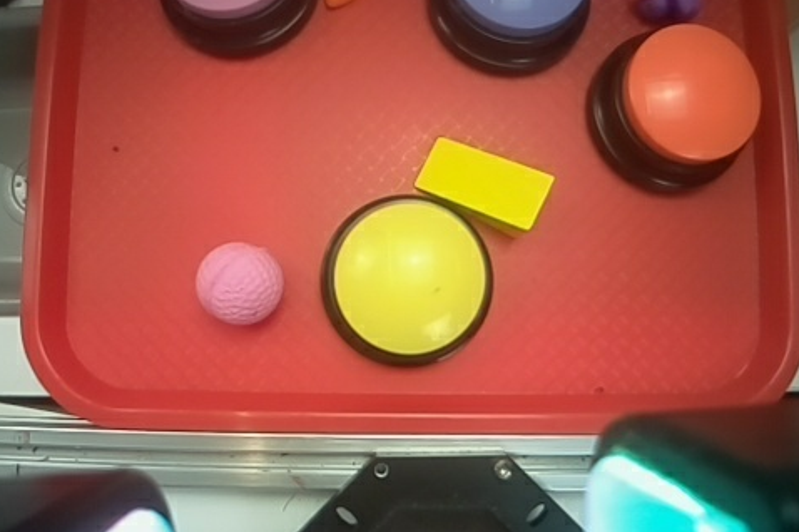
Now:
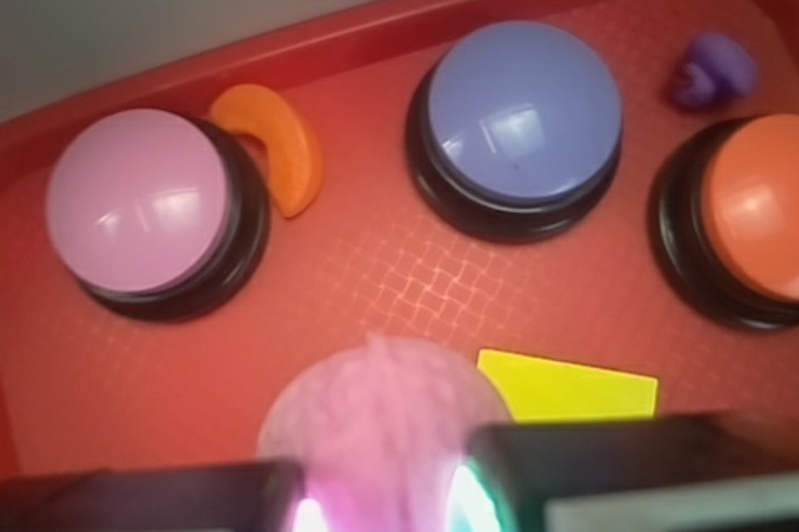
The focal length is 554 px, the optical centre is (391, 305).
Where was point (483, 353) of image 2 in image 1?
[440, 140]
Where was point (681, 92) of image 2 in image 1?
[643, 2]
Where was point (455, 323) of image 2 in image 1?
[426, 114]
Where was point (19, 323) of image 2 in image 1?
[107, 28]
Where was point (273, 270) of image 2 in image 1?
[306, 40]
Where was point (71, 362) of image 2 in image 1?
[138, 63]
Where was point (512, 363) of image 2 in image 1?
[457, 149]
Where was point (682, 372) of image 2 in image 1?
[581, 201]
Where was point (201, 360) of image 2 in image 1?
[234, 87]
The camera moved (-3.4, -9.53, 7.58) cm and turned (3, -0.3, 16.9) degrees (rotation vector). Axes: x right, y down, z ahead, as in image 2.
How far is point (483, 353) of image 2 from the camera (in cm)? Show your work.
Same point in image 1: (440, 140)
Lens distortion: small
Corrected for the turn = (440, 140) rotated by (-3, 0.3, -16.9) degrees = (397, 163)
Shift in y = 163 - 353 = -190 px
Pixels from centre = 163 - 305 = -142 px
Depth = (focal length × move down - pixels from centre × move ahead) / shift = (554 × (-9.53) - (-142) × 7.58) / (-190) = (-5279.62 - (-1076.36)) / (-190) = -4203.26 / (-190) = 22.1 cm
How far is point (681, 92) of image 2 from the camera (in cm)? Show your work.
Same point in image 1: (643, 2)
Lens distortion: too large to triangulate
Depth by eye ≈ 22.5 cm
